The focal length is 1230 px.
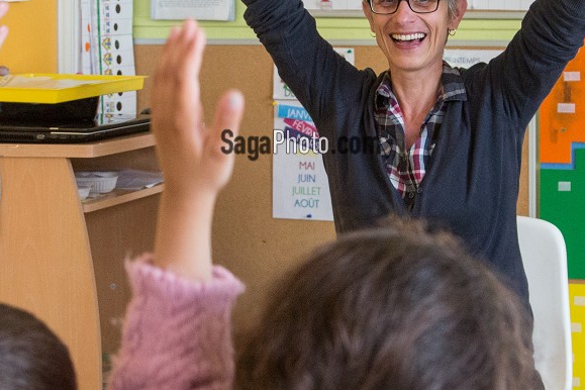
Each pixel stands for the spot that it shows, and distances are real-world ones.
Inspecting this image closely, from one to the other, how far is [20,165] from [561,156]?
1.53 m

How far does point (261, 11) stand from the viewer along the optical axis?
6.74ft

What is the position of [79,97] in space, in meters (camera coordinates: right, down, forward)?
(-0.51, -0.23, 2.93)

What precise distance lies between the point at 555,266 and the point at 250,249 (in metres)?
1.62

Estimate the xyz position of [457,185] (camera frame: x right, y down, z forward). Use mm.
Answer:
(267, -16, 1991)

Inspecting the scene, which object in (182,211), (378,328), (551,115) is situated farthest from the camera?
(551,115)

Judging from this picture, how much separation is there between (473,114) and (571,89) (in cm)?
150

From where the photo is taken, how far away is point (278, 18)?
81.2 inches

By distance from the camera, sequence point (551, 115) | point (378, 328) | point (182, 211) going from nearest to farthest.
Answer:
point (378, 328) < point (182, 211) < point (551, 115)

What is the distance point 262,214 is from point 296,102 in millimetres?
370

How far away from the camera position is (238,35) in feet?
12.2

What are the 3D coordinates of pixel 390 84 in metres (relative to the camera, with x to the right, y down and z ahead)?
(0.17, -0.19, 2.12)

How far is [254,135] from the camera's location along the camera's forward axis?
12.3ft

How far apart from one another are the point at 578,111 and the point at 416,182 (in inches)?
61.5

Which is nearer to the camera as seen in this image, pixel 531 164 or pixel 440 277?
pixel 440 277

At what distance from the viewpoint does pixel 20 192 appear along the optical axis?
114 inches

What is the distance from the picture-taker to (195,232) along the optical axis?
917mm

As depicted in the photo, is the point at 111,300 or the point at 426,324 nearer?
the point at 426,324

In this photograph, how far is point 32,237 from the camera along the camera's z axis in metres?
2.89

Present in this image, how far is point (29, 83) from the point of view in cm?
298

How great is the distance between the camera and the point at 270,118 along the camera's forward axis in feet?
12.2

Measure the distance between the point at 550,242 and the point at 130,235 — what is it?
163 cm
